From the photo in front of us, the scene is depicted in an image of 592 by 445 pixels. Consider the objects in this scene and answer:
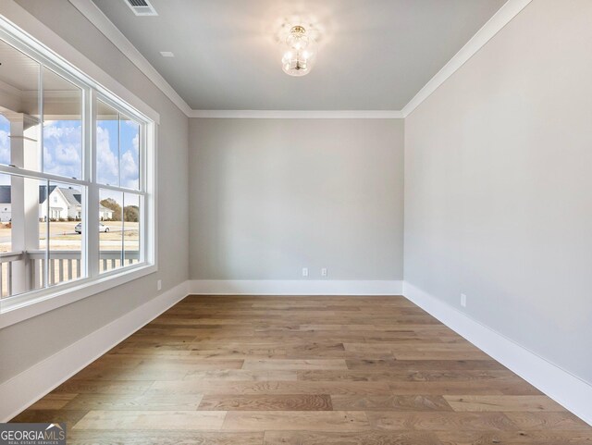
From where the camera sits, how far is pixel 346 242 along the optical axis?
4012mm

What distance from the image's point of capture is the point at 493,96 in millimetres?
2191

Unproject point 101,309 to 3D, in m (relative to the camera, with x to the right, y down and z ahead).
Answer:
(-1.65, 0.74, 2.18)

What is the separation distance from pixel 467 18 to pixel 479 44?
1.06 feet

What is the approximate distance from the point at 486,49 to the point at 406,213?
217cm

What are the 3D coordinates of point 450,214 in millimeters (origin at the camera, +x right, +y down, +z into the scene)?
(1697, -91, 2809)

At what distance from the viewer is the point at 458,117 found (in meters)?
2.66

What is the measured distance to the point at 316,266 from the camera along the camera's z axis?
4.01 m

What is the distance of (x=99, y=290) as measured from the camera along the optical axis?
214cm

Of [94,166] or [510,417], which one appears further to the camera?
[94,166]

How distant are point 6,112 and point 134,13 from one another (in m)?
1.20

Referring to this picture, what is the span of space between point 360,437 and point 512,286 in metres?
1.63

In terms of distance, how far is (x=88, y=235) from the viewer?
84.4 inches

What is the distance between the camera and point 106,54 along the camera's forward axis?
2207 mm

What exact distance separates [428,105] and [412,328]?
2710 millimetres

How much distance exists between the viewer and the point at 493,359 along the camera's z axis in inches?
84.9

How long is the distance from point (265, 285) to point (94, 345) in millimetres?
2234

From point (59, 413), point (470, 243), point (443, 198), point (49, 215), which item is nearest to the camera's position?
point (59, 413)

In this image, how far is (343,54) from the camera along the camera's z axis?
8.35 feet

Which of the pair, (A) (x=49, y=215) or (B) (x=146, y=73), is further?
(B) (x=146, y=73)

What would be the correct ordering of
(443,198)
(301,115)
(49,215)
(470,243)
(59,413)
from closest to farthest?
1. (59,413)
2. (49,215)
3. (470,243)
4. (443,198)
5. (301,115)

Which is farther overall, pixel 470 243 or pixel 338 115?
pixel 338 115

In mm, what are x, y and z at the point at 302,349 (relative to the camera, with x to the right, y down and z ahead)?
(54, 1141, 2309)
